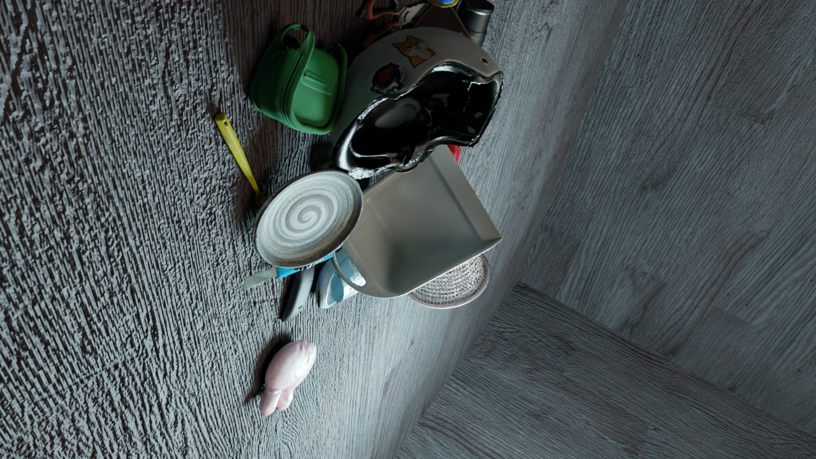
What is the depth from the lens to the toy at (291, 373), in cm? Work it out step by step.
Edges: (306, 340), (261, 414)
Physical span across the line of sight ≈ 16.6 cm
Apparent span = √((306 − 261)² + (414 − 340)²) = 87 px
Focal length ≈ 580 px
Depth = focal length × physical span ÷ apparent span = 580 × 16.6 ÷ 87 = 110.7 cm
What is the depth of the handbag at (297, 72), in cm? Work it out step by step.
Edges: (311, 29), (268, 116)
Physical span across the line of sight ≈ 12.0 cm
Apparent span = √((311 − 268)² + (116 − 29)²) = 97 px
Depth = focal length × physical span ÷ apparent span = 580 × 12.0 ÷ 97 = 71.8 cm
